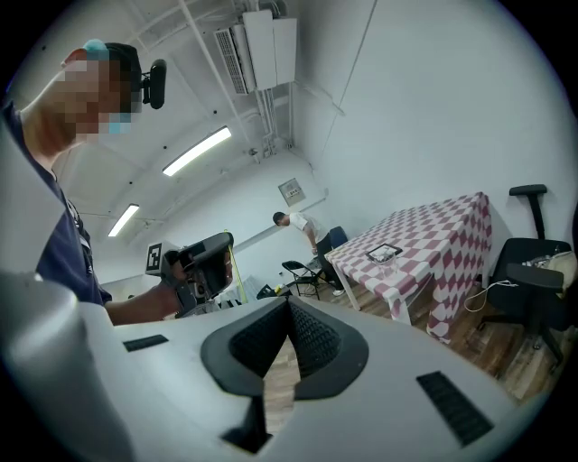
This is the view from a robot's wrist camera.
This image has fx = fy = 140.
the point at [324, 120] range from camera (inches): 63.3
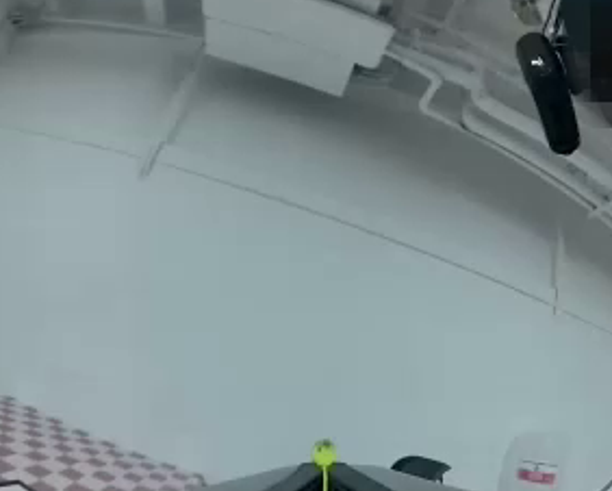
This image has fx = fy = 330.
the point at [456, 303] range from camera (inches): 65.6
